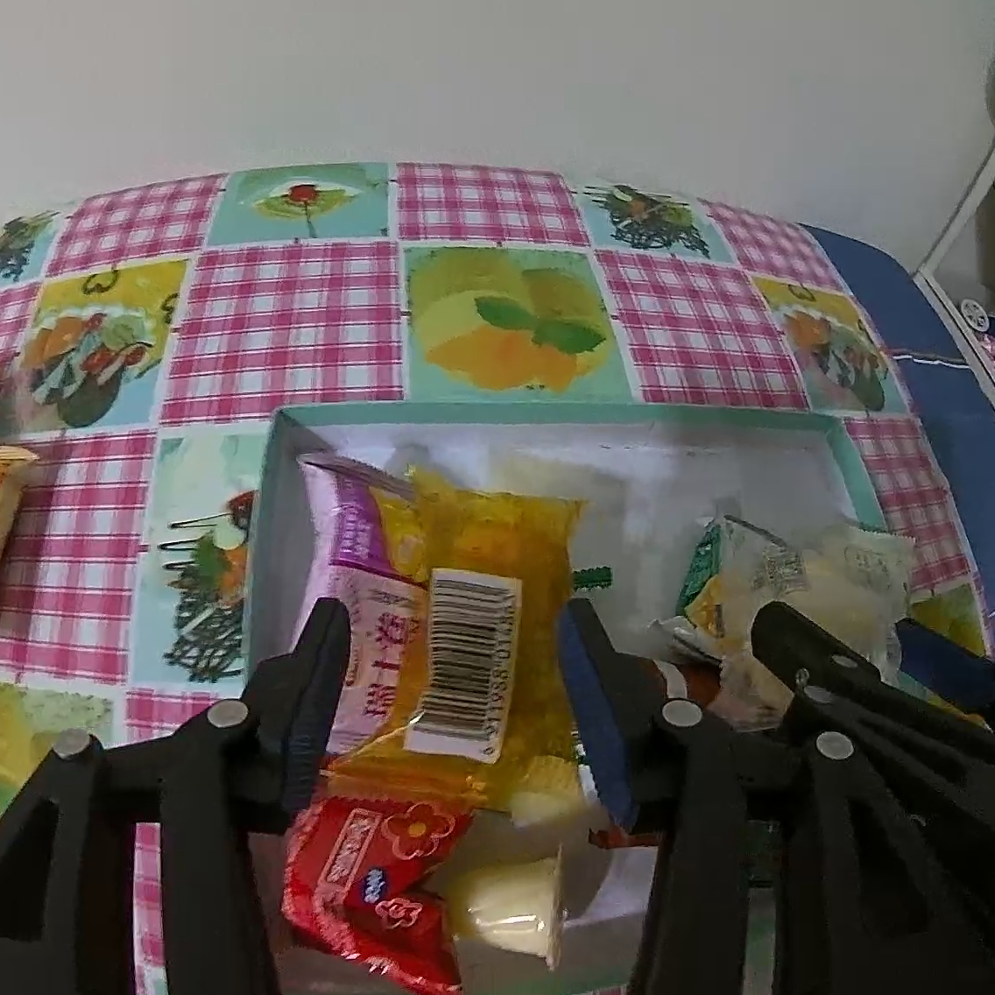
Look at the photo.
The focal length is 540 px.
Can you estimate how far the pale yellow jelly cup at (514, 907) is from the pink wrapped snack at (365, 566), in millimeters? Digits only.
121
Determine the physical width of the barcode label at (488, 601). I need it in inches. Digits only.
0.9
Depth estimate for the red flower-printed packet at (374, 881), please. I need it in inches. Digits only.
4.6
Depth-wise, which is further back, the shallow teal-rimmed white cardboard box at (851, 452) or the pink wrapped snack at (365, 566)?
shallow teal-rimmed white cardboard box
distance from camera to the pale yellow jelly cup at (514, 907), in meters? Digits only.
0.124
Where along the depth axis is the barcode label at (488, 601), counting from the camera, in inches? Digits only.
5.5
